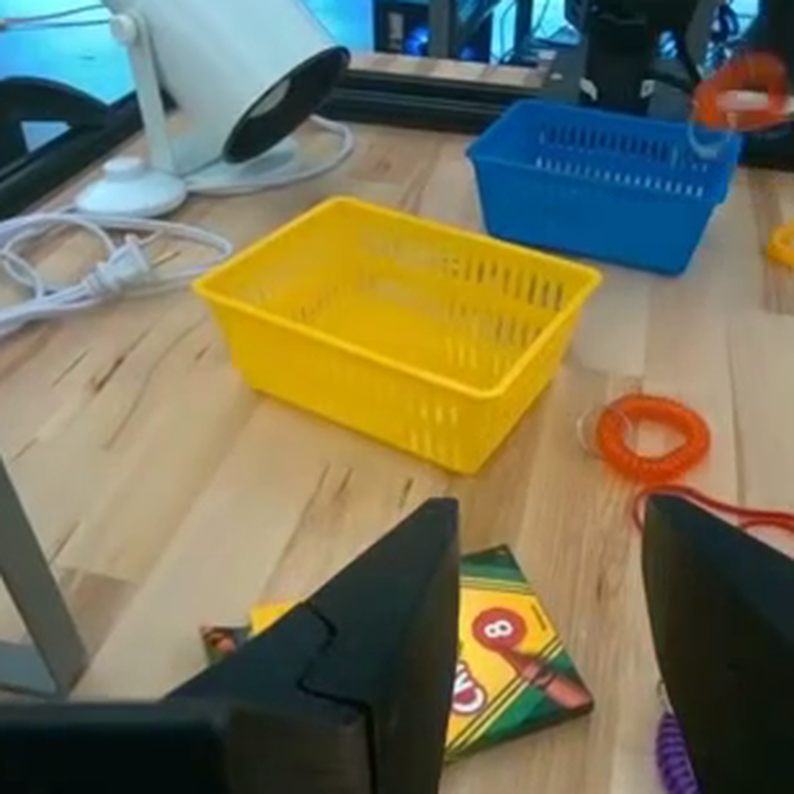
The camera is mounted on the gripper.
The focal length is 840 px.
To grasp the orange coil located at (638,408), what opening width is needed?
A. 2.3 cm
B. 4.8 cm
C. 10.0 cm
B

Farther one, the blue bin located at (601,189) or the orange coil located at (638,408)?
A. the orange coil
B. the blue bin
B

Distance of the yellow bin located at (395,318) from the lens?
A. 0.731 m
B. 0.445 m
B

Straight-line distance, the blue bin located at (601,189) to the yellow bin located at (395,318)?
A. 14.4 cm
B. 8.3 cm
A

